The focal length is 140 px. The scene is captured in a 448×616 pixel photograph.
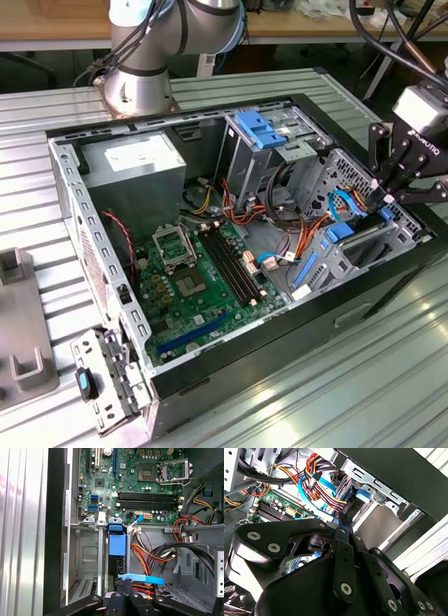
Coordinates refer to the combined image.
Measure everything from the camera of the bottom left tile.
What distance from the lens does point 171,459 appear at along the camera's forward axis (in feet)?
1.099

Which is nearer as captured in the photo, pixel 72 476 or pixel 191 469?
pixel 72 476

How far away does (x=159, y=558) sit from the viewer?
0.877 feet

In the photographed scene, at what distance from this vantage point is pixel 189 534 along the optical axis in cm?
29.5

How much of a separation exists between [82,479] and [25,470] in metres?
0.147

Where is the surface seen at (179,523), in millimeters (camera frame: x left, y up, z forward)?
(-162, 26, 331)

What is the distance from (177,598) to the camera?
0.270 metres

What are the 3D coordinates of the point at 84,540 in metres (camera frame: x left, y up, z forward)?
(0.067, -0.017, 0.340)

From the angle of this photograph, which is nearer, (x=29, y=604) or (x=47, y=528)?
(x=47, y=528)

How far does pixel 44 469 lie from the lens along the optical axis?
0.338 metres

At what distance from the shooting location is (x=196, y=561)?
0.338 meters

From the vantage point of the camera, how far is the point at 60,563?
16.6 cm

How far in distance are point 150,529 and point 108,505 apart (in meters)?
0.119

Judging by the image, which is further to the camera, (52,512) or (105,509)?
(105,509)

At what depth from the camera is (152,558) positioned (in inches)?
10.75

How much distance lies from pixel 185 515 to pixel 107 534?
0.745 feet

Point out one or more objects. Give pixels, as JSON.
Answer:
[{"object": "thin blue cable", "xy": [143, 578]}]

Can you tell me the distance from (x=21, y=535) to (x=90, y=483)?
210 millimetres
